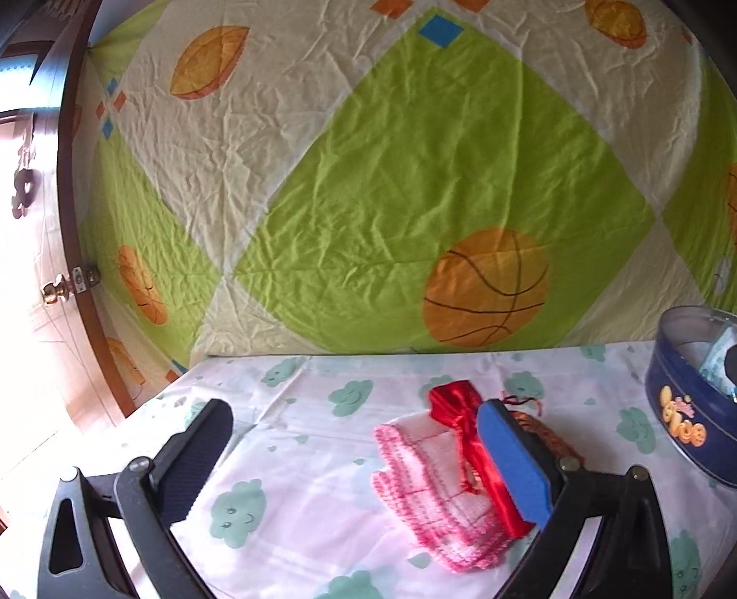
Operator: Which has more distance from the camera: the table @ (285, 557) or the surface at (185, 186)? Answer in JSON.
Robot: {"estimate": "surface at (185, 186)"}
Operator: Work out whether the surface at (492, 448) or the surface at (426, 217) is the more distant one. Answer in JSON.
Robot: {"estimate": "surface at (426, 217)"}
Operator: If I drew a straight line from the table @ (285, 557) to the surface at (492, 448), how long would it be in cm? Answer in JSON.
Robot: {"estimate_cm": 15.3}
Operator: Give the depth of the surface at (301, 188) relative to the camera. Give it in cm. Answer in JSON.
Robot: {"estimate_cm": 29.7}
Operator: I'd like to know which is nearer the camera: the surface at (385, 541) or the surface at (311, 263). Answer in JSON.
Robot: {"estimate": "surface at (385, 541)"}
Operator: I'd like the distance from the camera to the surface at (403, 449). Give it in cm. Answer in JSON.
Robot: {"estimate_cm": 17.5}
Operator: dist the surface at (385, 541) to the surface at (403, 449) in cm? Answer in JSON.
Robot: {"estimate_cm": 6.5}
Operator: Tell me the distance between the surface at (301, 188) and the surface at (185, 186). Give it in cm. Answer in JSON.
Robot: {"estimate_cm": 18.2}
